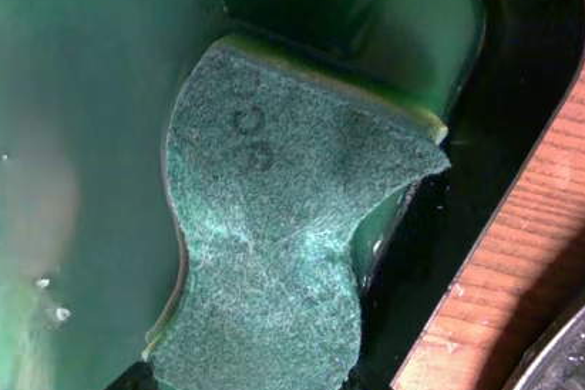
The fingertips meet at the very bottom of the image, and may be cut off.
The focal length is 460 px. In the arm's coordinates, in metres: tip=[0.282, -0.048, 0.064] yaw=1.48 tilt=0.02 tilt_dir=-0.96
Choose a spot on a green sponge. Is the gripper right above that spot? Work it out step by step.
Green sponge: pixel (281, 238)
Where the gripper would land: (249, 268)
Gap right in the picture ~ 0.008 m
Gap up in the picture ~ 0.011 m
Picture right, in the arm's axes = (cos(yaw), sin(yaw)) = (cos(1.48), sin(1.48)) = (0.091, 0.996)
Picture up, in the arm's axes = (-sin(yaw), cos(yaw)) = (-0.996, 0.091)
Move = gap right * picture right + gap up * picture up = 0.008 * (0.091, 0.996) + 0.011 * (-0.996, 0.091) = (-0.010, 0.009) m
New position = tip + move = (0.282, -0.048) + (-0.010, 0.009) = (0.272, -0.039) m
Distance to move = sqrt((-0.010)**2 + 0.009**2) = 0.013 m
Lined up (within 0.02 m)? 0.013 < 0.02, so yes
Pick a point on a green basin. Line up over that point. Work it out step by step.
Green basin: pixel (4, 181)
Where the gripper would land: (249, 268)
Gap right in the picture ~ -0.084 m
Gap up in the picture ~ 0.014 m
Picture right, in the arm's axes = (cos(yaw), sin(yaw)) = (cos(1.48), sin(1.48)) = (0.091, 0.996)
Picture up, in the arm's axes = (-sin(yaw), cos(yaw)) = (-0.996, 0.091)
Move = gap right * picture right + gap up * picture up = -0.084 * (0.091, 0.996) + 0.014 * (-0.996, 0.091) = (-0.022, -0.082) m
New position = tip + move = (0.282, -0.048) + (-0.022, -0.082) = (0.260, -0.130) m
Distance to move = sqrt((-0.022)**2 + (-0.082)**2) = 0.085 m
Already lined up (within 0.02 m)? 0.085 >= 0.02, so no
